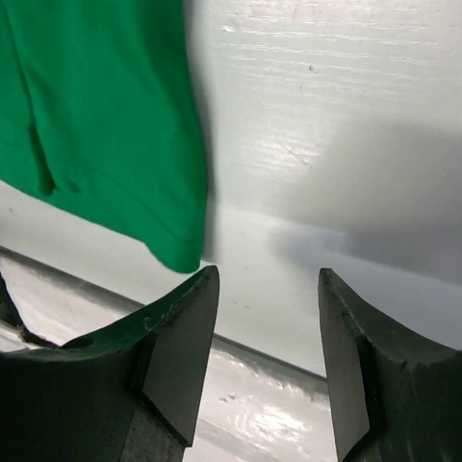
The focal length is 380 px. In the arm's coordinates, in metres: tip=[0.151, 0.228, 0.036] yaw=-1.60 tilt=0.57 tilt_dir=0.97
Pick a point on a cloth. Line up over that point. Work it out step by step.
Cloth: at (82, 119)
Where the gripper would land: (296, 244)
Gap right in the picture ≈ -0.103 m
Gap up in the picture ≈ 0.046 m
Picture right, in the arm's axes = (cos(yaw), sin(yaw)) = (cos(-1.60), sin(-1.60)) = (-0.029, -1.000)
Picture up, in the arm's axes = (-sin(yaw), cos(yaw)) = (1.000, -0.029)
Move = gap right × picture right + gap up × picture up = -0.103 × (-0.029, -1.000) + 0.046 × (1.000, -0.029) = (0.049, 0.102) m
Goal = tip + move = (0.151, 0.228) + (0.049, 0.102) = (0.200, 0.330) m
Length of the move = √(0.049² + 0.102²) = 0.113 m
Lined up to begin with (within 0.02 m)? 0.113 ≥ 0.02, so no
